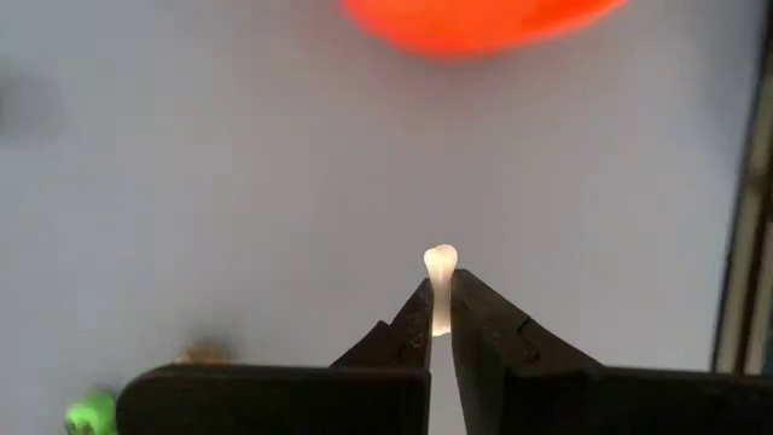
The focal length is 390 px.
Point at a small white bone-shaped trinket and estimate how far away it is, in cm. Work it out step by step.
Pixel: (440, 280)
Edge pixels: (440, 245), (440, 336)
Apparent span = 336 − 245 = 91 px
True span ≈ 2.3 cm
Distance = focal length × true span / apparent span = 390 × 2.3 / 91 = 9.9 cm
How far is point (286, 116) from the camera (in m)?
0.134
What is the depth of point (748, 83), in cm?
14.9
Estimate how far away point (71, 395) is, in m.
0.136
